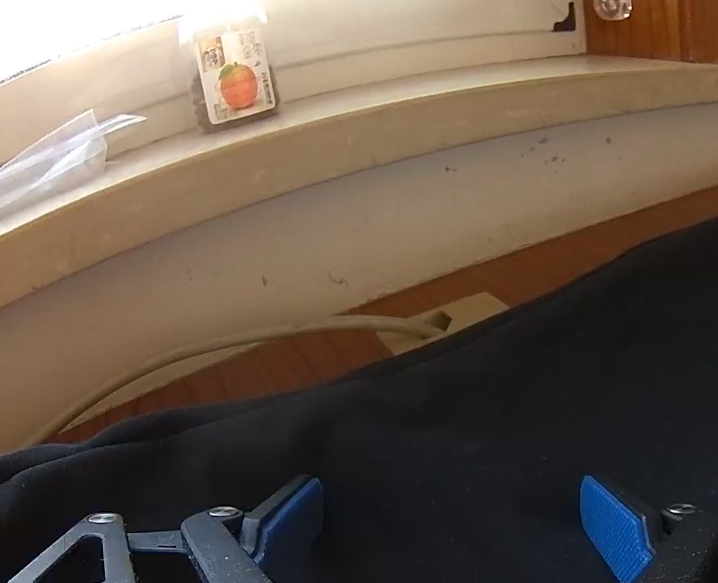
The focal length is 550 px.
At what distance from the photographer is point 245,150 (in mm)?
229

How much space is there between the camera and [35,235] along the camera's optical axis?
0.204m

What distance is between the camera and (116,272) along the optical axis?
25.3cm

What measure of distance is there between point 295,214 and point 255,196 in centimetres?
5.2

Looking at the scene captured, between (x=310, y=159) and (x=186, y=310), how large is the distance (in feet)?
0.338

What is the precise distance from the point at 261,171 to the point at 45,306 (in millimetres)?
125

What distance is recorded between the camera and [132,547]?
0.289 feet

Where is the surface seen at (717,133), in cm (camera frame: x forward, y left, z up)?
(39.0, -30.2, 14.9)

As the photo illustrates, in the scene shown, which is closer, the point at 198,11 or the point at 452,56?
the point at 198,11

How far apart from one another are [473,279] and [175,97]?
0.725 ft

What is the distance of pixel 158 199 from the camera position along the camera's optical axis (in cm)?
22.1

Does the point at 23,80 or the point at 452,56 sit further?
the point at 452,56

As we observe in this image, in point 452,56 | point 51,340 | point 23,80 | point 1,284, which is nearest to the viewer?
point 1,284

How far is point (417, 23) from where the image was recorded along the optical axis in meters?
0.369

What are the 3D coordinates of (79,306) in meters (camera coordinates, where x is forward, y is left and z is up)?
(0.250, 0.140, -0.004)

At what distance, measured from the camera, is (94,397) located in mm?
267

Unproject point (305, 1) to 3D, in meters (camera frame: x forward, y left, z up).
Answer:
(0.337, 0.044, 0.197)

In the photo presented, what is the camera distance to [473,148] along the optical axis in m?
0.314

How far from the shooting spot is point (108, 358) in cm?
26.7

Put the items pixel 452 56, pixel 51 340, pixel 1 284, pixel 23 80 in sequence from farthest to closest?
1. pixel 452 56
2. pixel 23 80
3. pixel 51 340
4. pixel 1 284

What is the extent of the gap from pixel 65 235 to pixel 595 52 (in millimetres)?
422

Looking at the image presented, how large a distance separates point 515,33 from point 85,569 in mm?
441

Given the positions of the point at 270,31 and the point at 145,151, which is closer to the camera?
the point at 145,151
